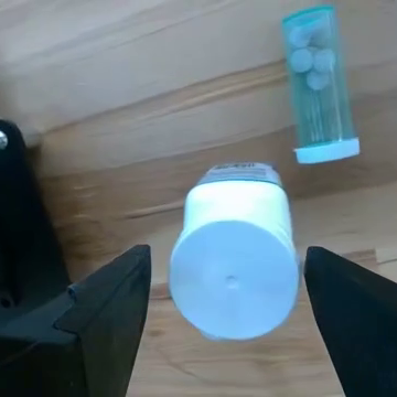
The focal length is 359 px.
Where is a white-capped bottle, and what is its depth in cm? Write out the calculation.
Position in the image: (234, 265)
Edge pixels: (172, 251), (295, 251)
Size in pixels = 295 − 172 = 123 px
Actual size ≈ 3.2 cm
Distance = focal length × actual size / size in pixels = 359 × 3.2 / 123 = 9.3 cm
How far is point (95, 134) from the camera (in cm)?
19.0
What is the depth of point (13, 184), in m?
0.180
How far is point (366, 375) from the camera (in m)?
0.076
